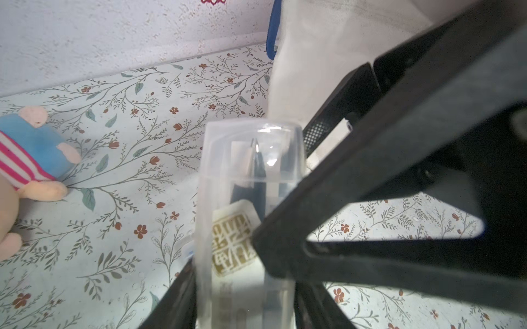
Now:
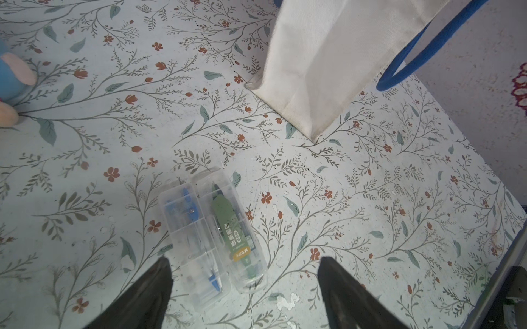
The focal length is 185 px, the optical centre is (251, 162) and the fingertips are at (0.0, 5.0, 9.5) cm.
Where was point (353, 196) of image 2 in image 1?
[372, 228]
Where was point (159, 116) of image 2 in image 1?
[178, 172]
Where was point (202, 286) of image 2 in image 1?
out of view
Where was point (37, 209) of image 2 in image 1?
[80, 270]
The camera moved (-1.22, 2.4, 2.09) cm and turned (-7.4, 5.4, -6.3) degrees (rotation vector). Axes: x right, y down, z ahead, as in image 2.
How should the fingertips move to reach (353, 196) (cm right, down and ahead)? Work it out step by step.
Match in image 1: (372, 228)
Lens distortion: small
Corrected for the turn = (372, 228) rotated by (7.4, -5.4, 6.3) degrees = (339, 210)
Shift in x = 339 − 353 = -14 px
Pixels from centre = 339 − 251 = 88 px
Depth = (focal length × move right − pixels from centre × move ahead) / shift = (185 × (-1.22) − 88 × 2.09) / (-14) = (-225.7 − 183.92) / (-14) = -409.62 / (-14) = 29.3 cm
Right of the camera ≈ 16.3 cm
Down from the camera ≈ 5.2 cm
From the fingertips = (right, down, depth) − fingertips = (16.3, 5.2, 29.3) − (0.0, 5.0, 9.5) = (16.3, 0.2, 19.8) cm
If I closed now, would that point be between the fingertips? no
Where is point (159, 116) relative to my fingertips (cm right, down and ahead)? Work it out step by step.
Match in image 1: (178, 172)
Lens distortion: small, but non-square pixels can throw off triangulation
Estimated depth ≈ 25.9 cm
Right of the camera ≈ -12.8 cm
Down from the camera ≈ -6.0 cm
From the fingertips = (right, down, depth) − fingertips = (-12.8, -6.0, 25.9) − (0.0, 5.0, 9.5) = (-12.8, -11.0, 16.4) cm
If I closed now, would that point be between the fingertips? no
